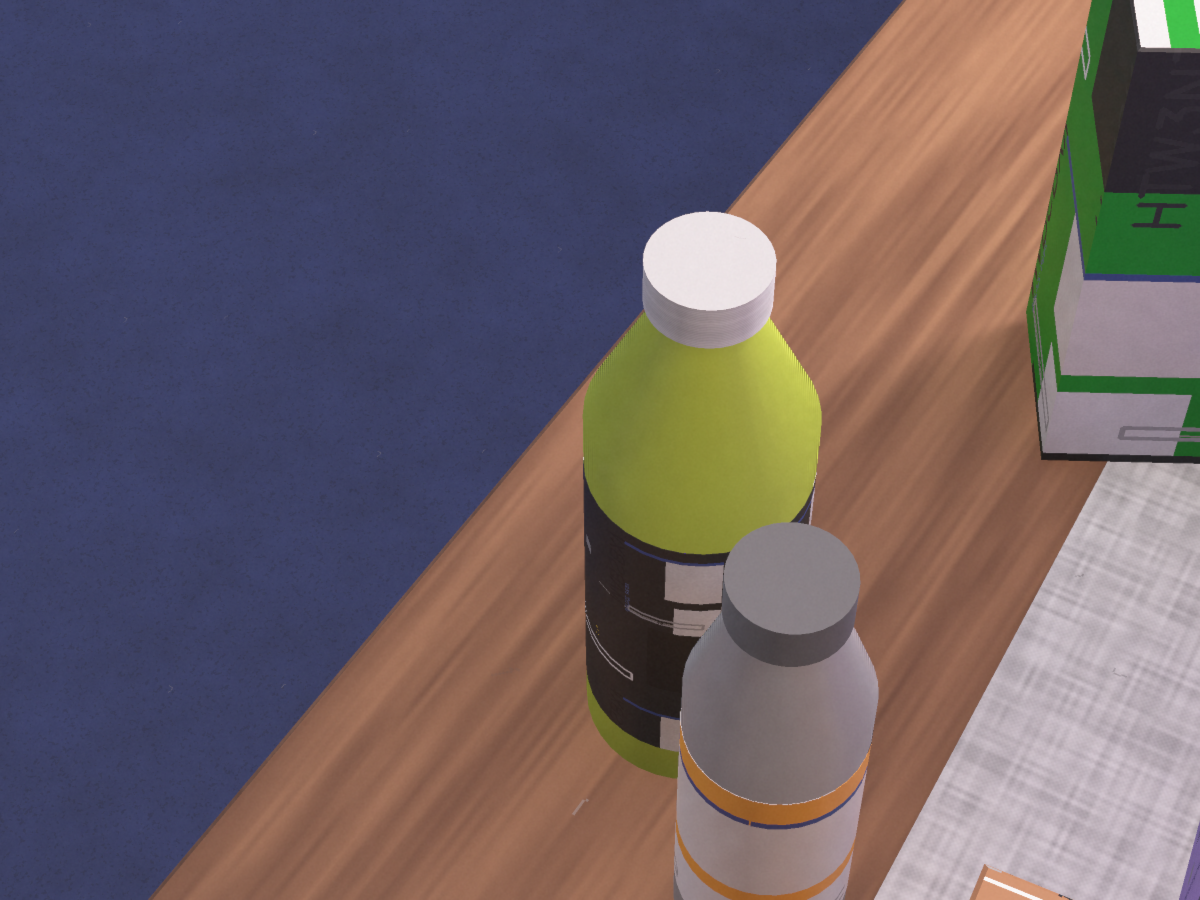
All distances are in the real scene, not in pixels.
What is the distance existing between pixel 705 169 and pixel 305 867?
1.167 m

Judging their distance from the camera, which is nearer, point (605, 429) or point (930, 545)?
point (605, 429)

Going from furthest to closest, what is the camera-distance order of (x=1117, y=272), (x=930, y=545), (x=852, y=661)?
(x=930, y=545) > (x=1117, y=272) > (x=852, y=661)

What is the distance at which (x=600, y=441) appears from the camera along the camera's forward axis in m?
0.567

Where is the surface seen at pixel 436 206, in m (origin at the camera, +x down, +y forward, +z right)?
(-0.178, 1.732, -0.119)

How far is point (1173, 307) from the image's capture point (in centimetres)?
66.7

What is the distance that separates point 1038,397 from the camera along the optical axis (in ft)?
2.402

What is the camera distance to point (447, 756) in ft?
2.179

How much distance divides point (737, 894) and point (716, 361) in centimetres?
14.2

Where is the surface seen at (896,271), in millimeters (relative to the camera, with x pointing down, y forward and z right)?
(-58, 775, 97)

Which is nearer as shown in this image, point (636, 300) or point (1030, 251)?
point (1030, 251)

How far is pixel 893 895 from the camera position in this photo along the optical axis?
63.6cm

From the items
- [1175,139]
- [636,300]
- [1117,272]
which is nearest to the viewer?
[1175,139]

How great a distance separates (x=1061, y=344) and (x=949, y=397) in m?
0.058

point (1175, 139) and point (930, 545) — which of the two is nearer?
point (1175, 139)

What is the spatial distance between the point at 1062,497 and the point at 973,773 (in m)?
0.103

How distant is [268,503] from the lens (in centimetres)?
156.7

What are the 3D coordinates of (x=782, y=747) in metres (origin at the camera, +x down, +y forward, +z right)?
(0.068, 0.539, 0.041)

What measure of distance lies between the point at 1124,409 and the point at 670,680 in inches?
6.94

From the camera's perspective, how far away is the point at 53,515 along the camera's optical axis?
156.2 cm

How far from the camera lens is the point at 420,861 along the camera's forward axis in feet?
2.114

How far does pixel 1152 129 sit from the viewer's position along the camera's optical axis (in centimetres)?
61.3

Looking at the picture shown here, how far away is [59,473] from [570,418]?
91.5cm
